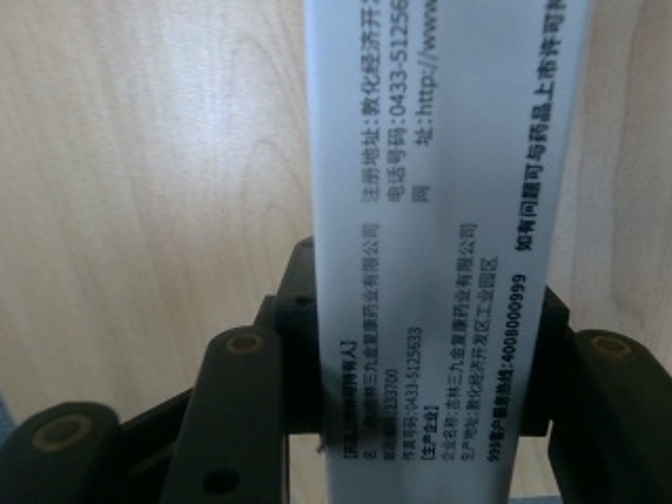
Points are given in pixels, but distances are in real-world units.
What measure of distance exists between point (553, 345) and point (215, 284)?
0.12 m

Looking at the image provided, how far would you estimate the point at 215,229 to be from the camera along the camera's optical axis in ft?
0.52

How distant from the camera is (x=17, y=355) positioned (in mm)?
185

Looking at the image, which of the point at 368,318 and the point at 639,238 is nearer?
the point at 368,318

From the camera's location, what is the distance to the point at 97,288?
0.17 metres

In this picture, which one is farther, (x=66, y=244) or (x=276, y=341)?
(x=66, y=244)

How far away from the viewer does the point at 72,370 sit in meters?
0.19

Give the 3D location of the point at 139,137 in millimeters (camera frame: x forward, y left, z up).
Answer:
(146, 62, 36)

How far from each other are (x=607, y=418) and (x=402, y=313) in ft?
0.10

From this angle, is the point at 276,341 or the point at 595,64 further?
the point at 595,64

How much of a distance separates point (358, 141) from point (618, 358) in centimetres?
5.3

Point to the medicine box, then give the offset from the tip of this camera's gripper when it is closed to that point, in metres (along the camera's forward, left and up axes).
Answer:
(442,261), offset (-0.048, -0.002, 0.005)

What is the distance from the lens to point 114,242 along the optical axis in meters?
0.16

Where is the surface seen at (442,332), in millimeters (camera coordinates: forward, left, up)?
(69, -16, -12)

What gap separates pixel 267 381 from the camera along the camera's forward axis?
66 millimetres

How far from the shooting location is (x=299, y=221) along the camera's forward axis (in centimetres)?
15.5

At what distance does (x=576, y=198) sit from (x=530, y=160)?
105mm

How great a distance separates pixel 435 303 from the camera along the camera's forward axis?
0.219ft
